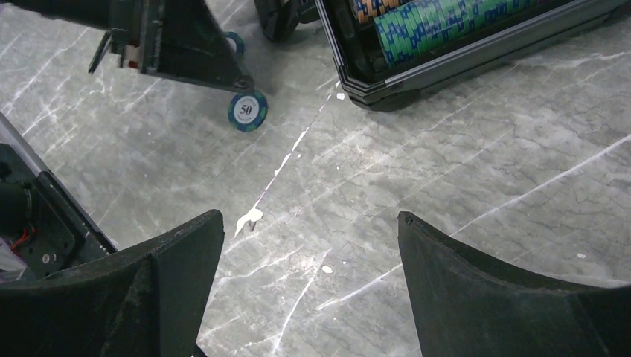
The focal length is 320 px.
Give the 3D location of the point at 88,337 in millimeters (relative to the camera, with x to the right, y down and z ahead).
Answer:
(-47, 32, 64)

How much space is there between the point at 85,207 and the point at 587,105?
46.9cm

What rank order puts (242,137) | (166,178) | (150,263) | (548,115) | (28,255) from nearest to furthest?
(150,263) → (548,115) → (242,137) → (166,178) → (28,255)

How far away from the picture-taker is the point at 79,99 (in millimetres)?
380

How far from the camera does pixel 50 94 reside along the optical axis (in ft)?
1.311

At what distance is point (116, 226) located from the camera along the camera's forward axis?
1.110ft

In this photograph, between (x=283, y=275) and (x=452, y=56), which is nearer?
(x=452, y=56)

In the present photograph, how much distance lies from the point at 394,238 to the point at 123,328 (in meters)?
0.197

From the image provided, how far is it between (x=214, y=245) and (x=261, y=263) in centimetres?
14.8

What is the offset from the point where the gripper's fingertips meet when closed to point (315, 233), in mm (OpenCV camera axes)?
(1, 28, 115)

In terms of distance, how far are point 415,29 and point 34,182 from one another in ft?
1.471

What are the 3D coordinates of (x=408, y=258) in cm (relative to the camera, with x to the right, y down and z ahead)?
(3.5, 3.2, 12.8)

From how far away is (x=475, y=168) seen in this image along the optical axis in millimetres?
230

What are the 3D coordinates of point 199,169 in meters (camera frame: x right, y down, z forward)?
(-0.118, -0.007, 0.310)

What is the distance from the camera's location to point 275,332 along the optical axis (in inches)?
10.48

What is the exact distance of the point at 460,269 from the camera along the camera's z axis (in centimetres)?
8.1

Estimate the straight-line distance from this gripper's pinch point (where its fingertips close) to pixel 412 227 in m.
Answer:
0.048

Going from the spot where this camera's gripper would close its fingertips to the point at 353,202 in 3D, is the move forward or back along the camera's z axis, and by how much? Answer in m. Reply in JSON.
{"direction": "forward", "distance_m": 0.108}

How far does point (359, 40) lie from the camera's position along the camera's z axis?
0.767ft

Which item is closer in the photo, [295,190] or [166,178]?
[295,190]

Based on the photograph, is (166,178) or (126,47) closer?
(126,47)

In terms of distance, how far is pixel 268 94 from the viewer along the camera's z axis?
29.4 centimetres

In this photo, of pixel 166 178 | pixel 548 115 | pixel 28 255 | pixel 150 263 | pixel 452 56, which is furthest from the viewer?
pixel 28 255

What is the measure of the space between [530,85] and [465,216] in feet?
0.337

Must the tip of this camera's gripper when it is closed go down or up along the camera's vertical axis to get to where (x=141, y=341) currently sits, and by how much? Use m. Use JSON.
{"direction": "down", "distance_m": 0.023}

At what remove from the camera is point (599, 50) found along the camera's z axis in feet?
0.699

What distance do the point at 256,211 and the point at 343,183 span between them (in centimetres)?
8.3
